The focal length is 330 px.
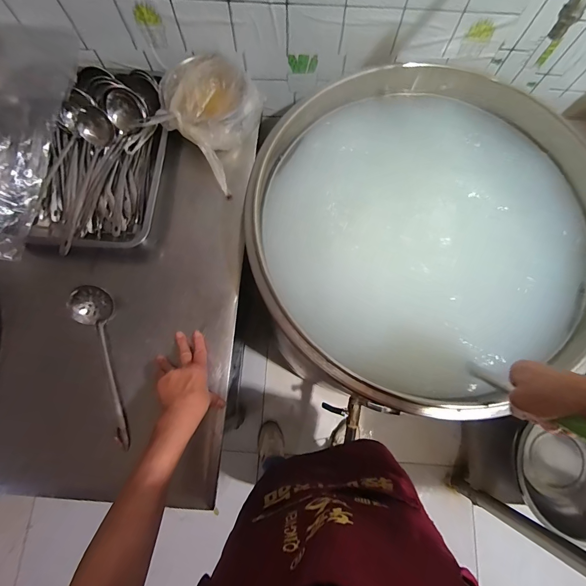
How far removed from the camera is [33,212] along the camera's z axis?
57.3 cm

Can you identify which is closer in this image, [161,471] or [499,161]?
[161,471]

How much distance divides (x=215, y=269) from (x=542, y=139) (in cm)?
64.1

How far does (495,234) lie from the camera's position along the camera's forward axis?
585mm

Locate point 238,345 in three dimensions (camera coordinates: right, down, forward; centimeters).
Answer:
(-18.2, 17.5, 111.5)

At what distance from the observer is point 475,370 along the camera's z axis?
517mm

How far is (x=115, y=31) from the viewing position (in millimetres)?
585

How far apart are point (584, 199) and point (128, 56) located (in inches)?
34.09

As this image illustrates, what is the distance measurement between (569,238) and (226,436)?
1098mm

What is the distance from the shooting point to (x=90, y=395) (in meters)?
0.627

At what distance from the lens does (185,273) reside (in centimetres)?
60.7

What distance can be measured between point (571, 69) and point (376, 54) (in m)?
0.361

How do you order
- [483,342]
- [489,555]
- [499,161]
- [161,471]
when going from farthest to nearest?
1. [489,555]
2. [499,161]
3. [483,342]
4. [161,471]

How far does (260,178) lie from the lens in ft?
1.770

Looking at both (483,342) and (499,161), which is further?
(499,161)

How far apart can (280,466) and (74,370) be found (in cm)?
48.8

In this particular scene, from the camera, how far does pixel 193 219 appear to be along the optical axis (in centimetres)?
64.3

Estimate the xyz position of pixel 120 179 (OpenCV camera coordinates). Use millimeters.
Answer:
(-321, -211, 614)

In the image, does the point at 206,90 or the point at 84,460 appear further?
the point at 84,460

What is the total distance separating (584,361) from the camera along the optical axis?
48.0 cm

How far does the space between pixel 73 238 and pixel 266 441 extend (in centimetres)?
90.1

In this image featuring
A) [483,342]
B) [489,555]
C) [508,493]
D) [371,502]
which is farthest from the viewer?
[489,555]

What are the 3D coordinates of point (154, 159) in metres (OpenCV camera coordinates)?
(-0.261, -0.251, 0.622)
